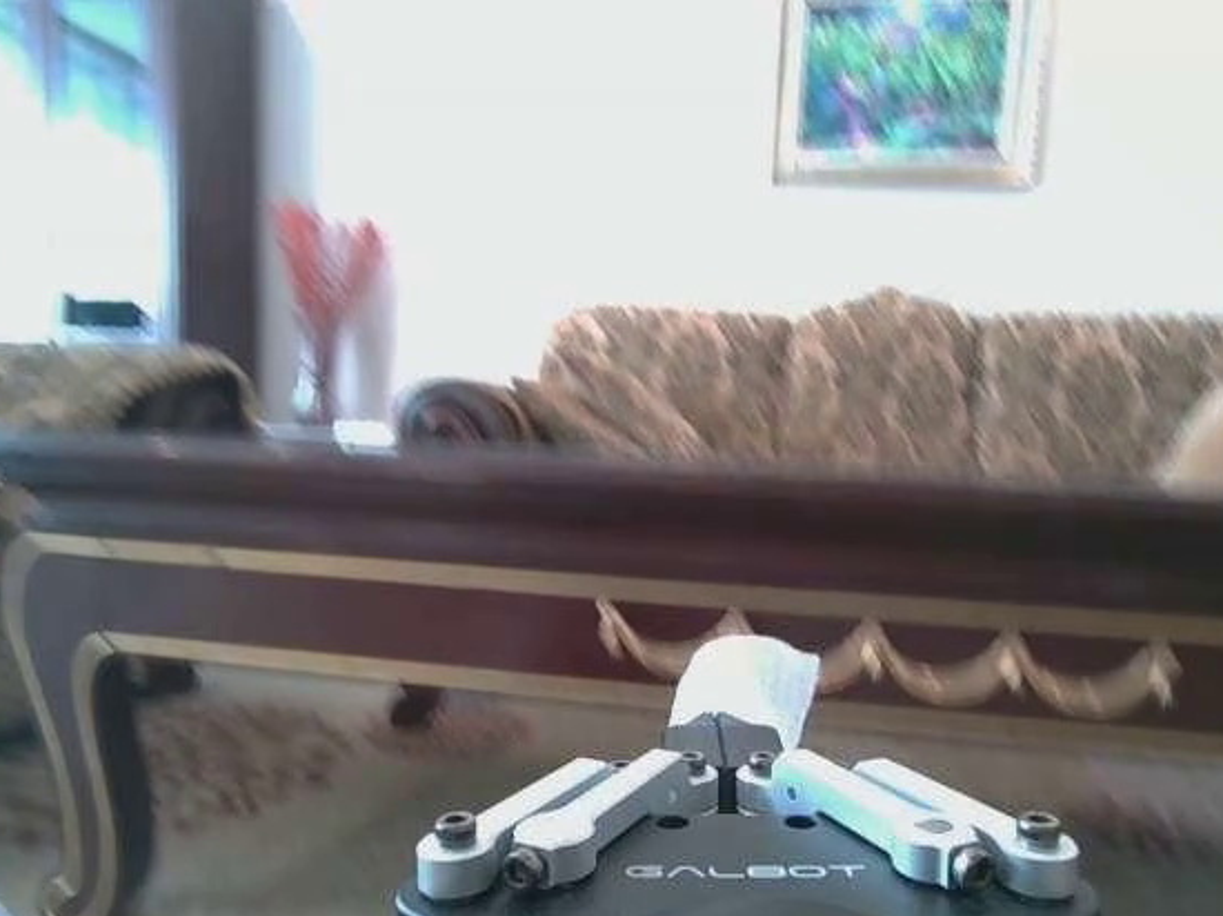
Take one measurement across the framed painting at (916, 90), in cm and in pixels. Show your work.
True size ≈ 76.6 cm
Edge pixels: (780, 87), (1043, 94)
Size in pixels = sqrt((1043 - 780)^2 + (94 - 87)^2) = 263 px
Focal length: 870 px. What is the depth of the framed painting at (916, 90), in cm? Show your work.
Depth = focal length * true size / size in pixels = 870 * 76.6 / 263 = 253.4 cm
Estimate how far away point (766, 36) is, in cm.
265.2
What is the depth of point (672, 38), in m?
2.706
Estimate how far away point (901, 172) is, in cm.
261.7
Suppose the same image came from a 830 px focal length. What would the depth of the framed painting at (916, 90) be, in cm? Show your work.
Depth = focal length * true size / size in pixels = 830 * 76.6 / 263 = 241.7 cm
